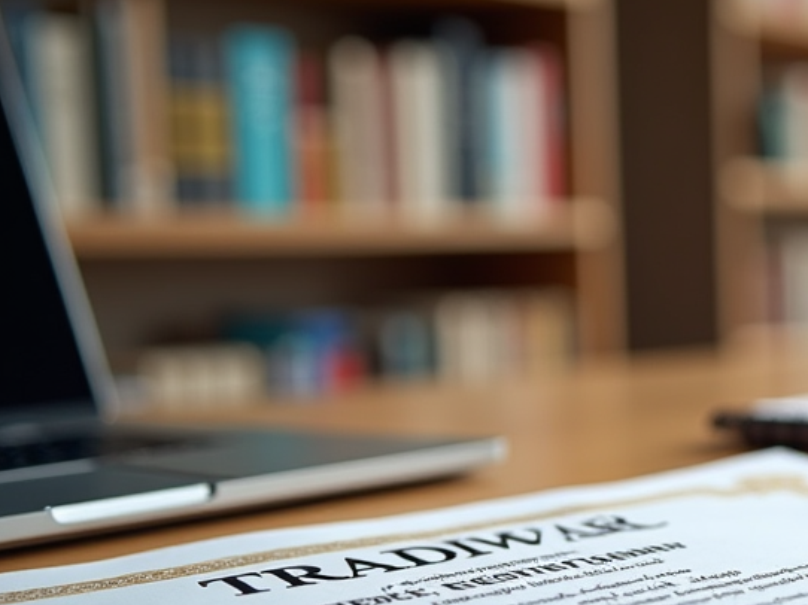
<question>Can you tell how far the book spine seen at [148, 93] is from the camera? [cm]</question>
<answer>232.5 centimetres</answer>
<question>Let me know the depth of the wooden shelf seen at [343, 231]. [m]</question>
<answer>2.550 metres</answer>
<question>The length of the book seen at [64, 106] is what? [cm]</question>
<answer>21.9 centimetres</answer>
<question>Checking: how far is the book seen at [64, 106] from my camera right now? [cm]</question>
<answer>227.9 centimetres</answer>
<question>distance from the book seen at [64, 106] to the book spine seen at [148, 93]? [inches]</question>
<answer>3.7 inches</answer>
